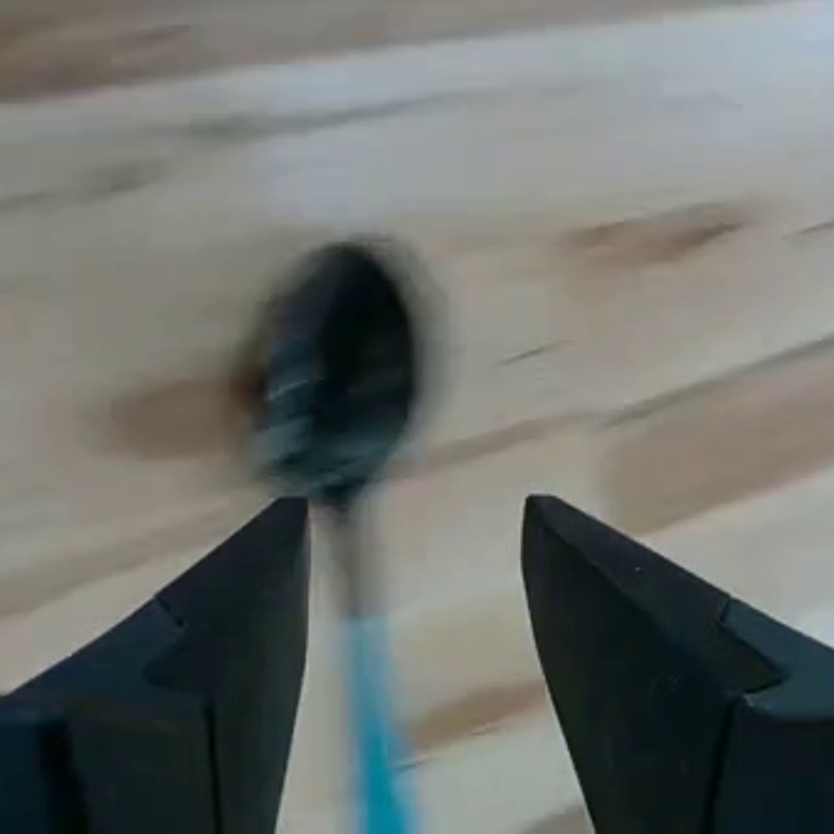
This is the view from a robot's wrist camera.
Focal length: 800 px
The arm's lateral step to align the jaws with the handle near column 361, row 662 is 0.3 inches left.
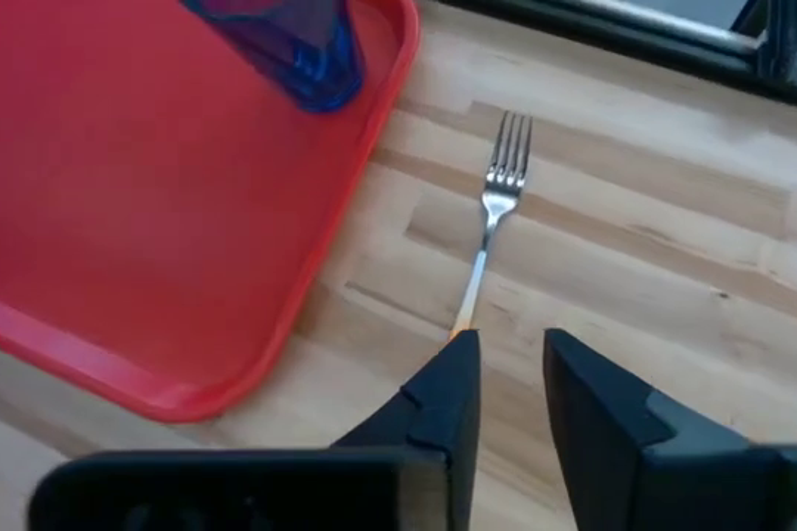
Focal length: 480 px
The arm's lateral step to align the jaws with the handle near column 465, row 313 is 0.6 inches left.
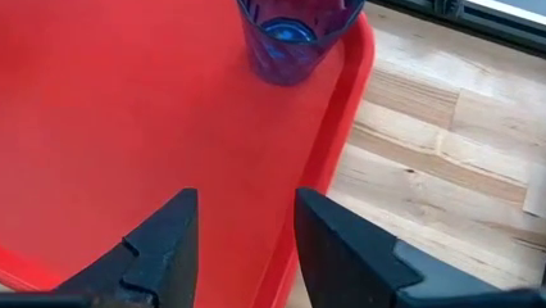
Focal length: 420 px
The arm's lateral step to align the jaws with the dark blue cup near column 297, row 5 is 2.5 inches right.
